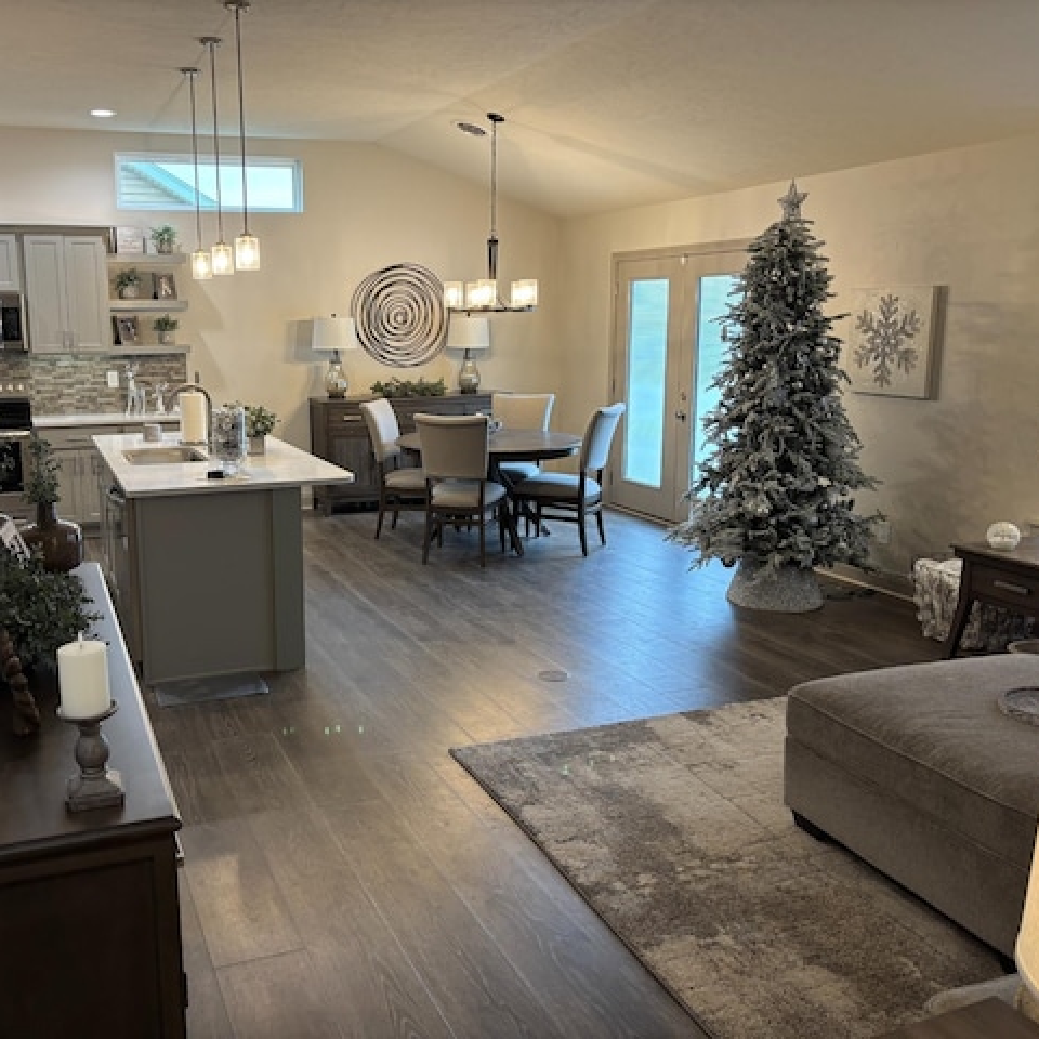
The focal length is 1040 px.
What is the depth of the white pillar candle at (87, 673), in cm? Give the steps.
Edges: (82, 637), (85, 720)
Actual size ≈ 14.1 cm
Size in the image = √((85 - 82)² + (720 - 637)²) = 83 px
Depth = focal length · actual size / size in the image = 1040 · 14.1 / 83 = 176.7 cm
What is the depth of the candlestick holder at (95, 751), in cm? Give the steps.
Edges: (111, 702), (119, 807)
Actual size ≈ 17.9 cm
Size in the image = √((119 - 111)² + (807 - 702)²) = 105 px
Depth = focal length · actual size / size in the image = 1040 · 17.9 / 105 = 177.3 cm
